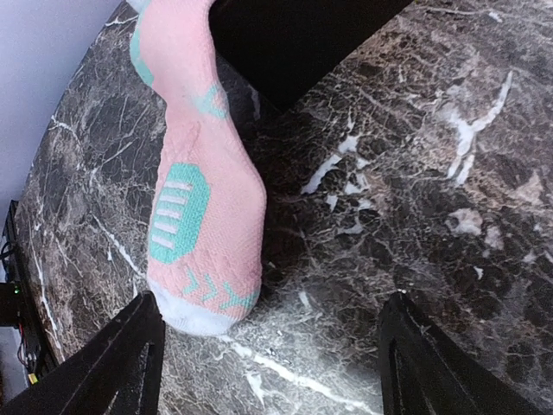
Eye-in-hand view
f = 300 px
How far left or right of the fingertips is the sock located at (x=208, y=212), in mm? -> Left: 30 millimetres.
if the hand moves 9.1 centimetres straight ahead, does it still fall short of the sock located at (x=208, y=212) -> No.
